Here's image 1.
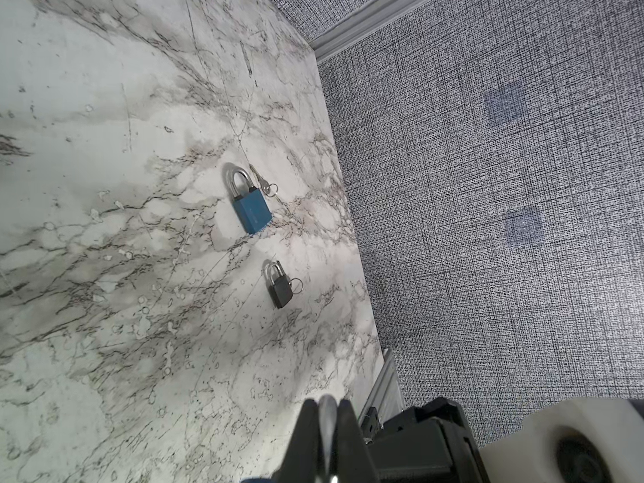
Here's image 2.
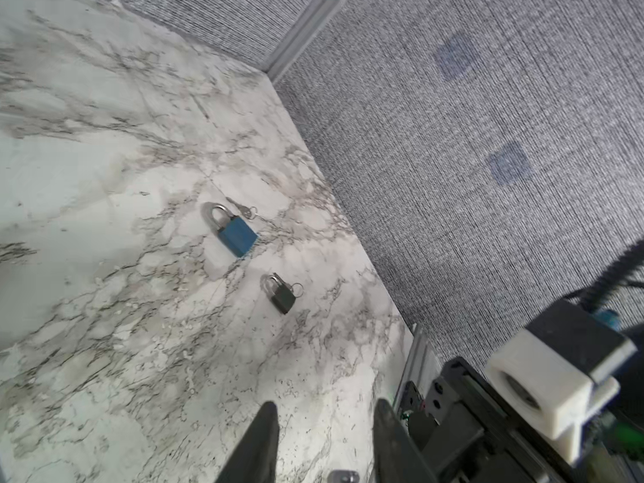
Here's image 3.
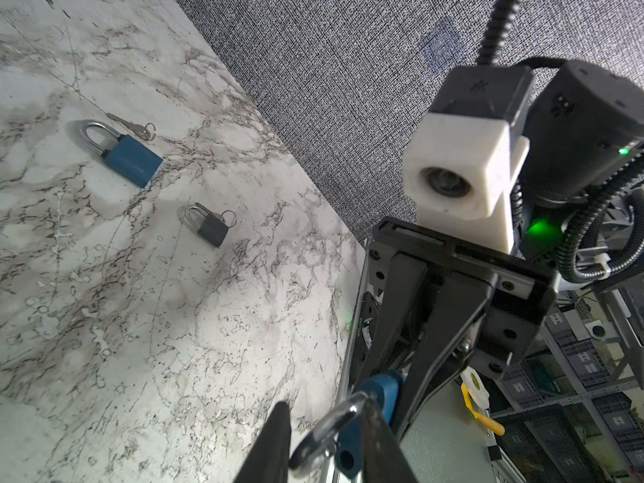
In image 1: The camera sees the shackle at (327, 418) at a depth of 8 centimeters.
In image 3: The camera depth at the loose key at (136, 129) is 33 centimeters.
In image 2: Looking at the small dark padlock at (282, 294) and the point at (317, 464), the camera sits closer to the point at (317, 464).
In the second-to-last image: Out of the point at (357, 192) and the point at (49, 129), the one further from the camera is the point at (357, 192).
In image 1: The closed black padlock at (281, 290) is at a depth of 36 centimeters.
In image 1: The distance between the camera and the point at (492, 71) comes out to 60 centimeters.
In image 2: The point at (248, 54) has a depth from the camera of 69 centimeters.
